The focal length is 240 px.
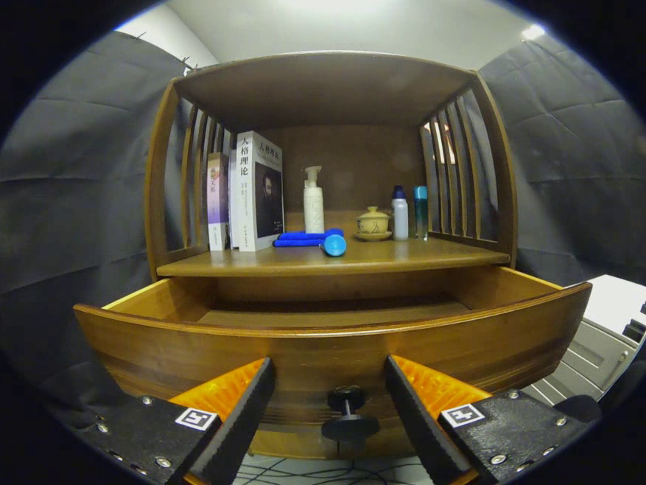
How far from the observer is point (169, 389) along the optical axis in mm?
142

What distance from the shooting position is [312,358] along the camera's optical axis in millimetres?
139

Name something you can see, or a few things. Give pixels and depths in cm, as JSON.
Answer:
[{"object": "countertop", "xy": [363, 259], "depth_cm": 31.4}, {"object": "white pump bottle", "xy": [313, 201], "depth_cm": 52.2}]

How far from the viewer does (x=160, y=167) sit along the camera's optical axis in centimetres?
29.1

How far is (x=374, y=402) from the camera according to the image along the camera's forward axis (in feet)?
0.457

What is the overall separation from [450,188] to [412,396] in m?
0.493

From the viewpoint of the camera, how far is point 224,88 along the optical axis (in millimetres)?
339

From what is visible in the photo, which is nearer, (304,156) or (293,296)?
(293,296)

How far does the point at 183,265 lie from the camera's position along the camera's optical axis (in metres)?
0.314

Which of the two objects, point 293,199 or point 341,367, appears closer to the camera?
point 341,367

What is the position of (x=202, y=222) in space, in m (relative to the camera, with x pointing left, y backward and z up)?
(0.243, -0.447, 0.051)

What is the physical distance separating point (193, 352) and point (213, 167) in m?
0.430

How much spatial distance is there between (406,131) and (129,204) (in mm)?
1012

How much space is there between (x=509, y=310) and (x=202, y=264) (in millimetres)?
370

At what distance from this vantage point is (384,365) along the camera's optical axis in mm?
137

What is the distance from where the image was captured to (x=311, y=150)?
0.610 m

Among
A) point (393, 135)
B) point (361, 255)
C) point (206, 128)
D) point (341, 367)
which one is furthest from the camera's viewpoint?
point (393, 135)

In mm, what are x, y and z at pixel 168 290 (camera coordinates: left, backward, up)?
(224, -290, -74)
